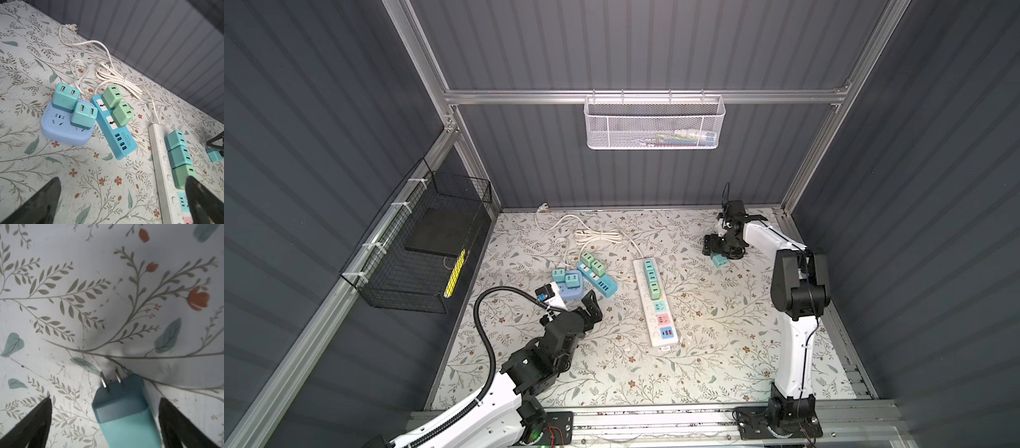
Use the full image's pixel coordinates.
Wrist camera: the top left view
- How far is the pale blue socket block at [63, 126] away from pixel [61, 122]? Tell me briefly.
- Estimated: 1.0 centimetres.
- Looking at this photo, what's the depth of the pale blue socket block at [63, 126]? Tell me briefly.
- Maybe 25.0 centimetres.
- Need depth of pixel [61, 122] from the camera. Tell me briefly.
- Looks like 25.2 centimetres.
- In terms of depth, which comes first from the camera: pixel [175, 94] or pixel [84, 152]? Answer in a sentence.
- Pixel [84, 152] is closer to the camera.
- Please report the distance between the lens and pixel [46, 92]. Tell me briefly.
- Roughly 31.1 centimetres from the viewpoint.
